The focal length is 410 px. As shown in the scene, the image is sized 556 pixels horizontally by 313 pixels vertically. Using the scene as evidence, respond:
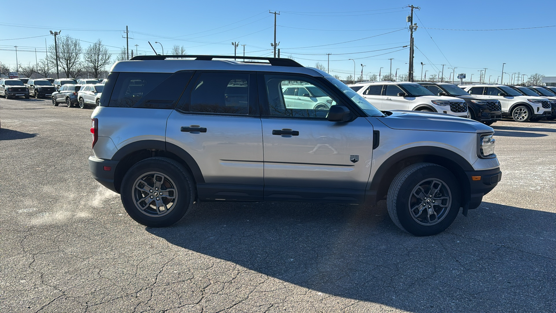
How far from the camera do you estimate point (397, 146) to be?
4465 mm

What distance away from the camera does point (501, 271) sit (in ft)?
12.3

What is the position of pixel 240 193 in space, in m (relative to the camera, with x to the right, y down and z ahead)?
(-0.42, 0.42, 4.68)

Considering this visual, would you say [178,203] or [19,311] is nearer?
[19,311]

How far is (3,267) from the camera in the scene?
12.3ft

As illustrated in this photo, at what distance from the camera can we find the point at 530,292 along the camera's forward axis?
336cm

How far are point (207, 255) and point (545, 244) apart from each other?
3547 mm

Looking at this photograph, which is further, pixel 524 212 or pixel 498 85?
pixel 498 85

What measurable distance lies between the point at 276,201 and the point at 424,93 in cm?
1146

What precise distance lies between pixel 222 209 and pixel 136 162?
1.27m

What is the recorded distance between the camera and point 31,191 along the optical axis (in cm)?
632

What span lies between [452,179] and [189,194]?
2.92 metres

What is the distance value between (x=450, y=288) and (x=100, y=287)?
290cm

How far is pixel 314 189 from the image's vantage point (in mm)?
4559

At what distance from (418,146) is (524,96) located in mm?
18238

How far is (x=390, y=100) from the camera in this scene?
14445 mm

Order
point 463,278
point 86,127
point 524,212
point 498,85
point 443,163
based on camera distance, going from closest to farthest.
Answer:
point 463,278 < point 443,163 < point 524,212 < point 86,127 < point 498,85

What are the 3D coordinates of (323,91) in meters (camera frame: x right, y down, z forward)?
(0.52, -0.73, 4.66)

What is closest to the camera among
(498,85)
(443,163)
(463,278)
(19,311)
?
(19,311)

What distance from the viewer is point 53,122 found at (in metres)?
17.0

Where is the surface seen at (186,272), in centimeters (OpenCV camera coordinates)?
(-82, 104, 371)

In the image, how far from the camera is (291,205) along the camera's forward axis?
18.7ft

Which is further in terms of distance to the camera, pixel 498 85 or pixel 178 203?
pixel 498 85
